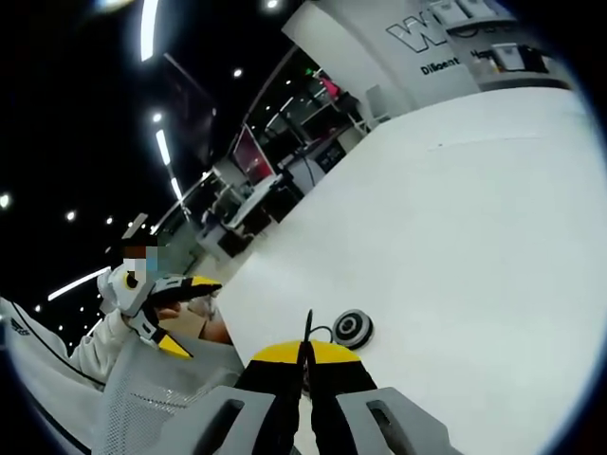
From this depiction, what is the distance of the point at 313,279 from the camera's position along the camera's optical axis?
32.2cm

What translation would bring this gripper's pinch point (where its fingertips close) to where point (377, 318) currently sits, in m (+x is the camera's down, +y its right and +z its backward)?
(0.021, 0.072, -0.067)

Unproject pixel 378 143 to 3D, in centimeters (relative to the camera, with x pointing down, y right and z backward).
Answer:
(-37.6, 28.1, -67.6)

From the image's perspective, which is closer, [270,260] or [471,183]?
[471,183]

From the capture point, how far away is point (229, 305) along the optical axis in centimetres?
44.7

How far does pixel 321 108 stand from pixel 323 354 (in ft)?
10.82

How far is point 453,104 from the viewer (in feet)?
1.71

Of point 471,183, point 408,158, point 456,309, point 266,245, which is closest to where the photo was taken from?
point 456,309

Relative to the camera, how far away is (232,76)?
7.783 ft

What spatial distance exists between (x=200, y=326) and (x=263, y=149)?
651 mm

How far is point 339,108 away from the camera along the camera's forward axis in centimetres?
205.4

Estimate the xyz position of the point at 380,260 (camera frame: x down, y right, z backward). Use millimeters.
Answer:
(26, 100, -256)

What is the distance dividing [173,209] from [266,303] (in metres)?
4.69

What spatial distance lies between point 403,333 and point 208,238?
3.67m

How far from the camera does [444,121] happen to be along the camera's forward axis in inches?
17.77

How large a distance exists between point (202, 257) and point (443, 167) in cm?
460.7

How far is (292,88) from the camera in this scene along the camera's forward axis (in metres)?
2.76

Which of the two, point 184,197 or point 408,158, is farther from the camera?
point 184,197

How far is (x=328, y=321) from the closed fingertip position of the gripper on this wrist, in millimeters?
118

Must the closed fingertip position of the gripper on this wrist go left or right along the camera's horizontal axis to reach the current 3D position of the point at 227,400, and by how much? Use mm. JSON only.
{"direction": "left", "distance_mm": 29}

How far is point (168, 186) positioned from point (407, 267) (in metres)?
4.79

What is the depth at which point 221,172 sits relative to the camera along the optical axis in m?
4.14

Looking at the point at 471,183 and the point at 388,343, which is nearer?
the point at 388,343

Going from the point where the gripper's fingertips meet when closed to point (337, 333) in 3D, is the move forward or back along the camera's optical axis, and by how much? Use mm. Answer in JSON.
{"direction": "forward", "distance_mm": 64}

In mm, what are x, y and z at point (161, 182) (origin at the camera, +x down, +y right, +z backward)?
(-1221, -3018, -3275)

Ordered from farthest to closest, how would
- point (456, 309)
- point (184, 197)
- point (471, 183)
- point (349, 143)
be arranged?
point (184, 197) → point (349, 143) → point (471, 183) → point (456, 309)

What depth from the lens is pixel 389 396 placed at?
0.05m
